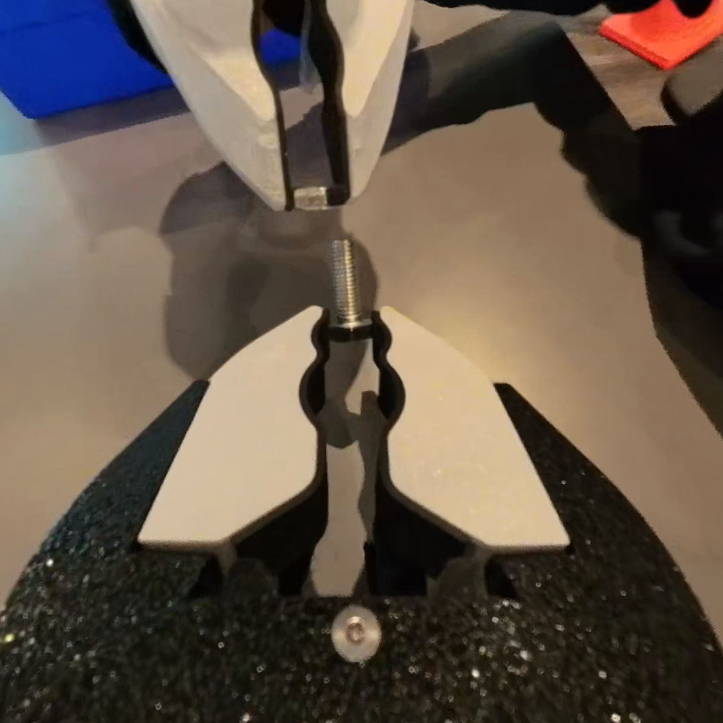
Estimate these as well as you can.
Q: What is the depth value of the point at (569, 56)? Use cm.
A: 26.8 cm.
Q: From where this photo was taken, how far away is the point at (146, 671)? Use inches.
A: 1.9 in.
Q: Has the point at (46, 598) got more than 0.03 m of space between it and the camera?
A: Yes.
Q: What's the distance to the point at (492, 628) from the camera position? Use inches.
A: 2.1 in.
